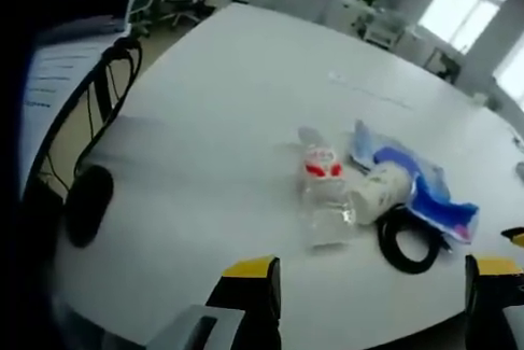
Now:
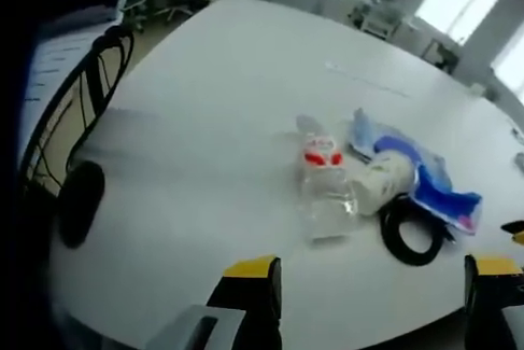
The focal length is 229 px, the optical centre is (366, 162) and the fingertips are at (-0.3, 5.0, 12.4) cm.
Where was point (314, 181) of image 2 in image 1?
[315, 191]
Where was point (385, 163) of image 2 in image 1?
[383, 174]
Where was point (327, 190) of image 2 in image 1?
[327, 199]
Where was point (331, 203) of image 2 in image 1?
[331, 212]
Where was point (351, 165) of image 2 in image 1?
[350, 176]
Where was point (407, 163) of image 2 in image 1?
[404, 174]
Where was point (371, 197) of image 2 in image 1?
[369, 207]
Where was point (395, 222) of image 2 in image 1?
[392, 231]
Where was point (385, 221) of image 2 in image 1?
[383, 230]
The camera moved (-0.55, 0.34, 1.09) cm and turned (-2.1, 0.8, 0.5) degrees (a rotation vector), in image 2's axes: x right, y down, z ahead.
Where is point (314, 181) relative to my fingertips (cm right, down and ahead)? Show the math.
Same point in image 1: (315, 191)
Lens distortion: small
With the camera's turn undone = (315, 191) rotated by (2.1, -0.8, -0.5) degrees = (312, 183)
Parallax in x = 312 − 314 = -2 px, too small to triangulate
Depth ≈ 25.4 cm
Right of the camera ≈ -5.9 cm
Down from the camera ≈ 2.2 cm
Offset = (right, down, depth) − fingertips = (-5.9, 2.2, 25.4) − (-0.3, 5.0, 12.4) = (-5.6, -2.8, 13.0) cm
Between the fingers? no
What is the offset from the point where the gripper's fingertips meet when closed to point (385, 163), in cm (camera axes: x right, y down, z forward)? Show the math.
Same point in image 1: (383, 174)
Lens distortion: small
With the camera's turn undone = (383, 174) rotated by (2.1, -0.8, -0.5) degrees = (380, 165)
Parallax in x = 380 − 385 = -5 px, too small to triangulate
Depth ≈ 30.0 cm
Right of the camera = (x − centre x) × depth ÷ focal length = (385 − 366) × 30.0 ÷ 229 = 2.5 cm
Down from the camera = (y − centre y) × depth ÷ focal length = (163 − 162) × 30.0 ÷ 229 = 0.1 cm
Offset = (right, down, depth) − fingertips = (2.5, 0.1, 30.0) − (-0.3, 5.0, 12.4) = (2.8, -4.9, 17.6) cm
Between the fingers? no
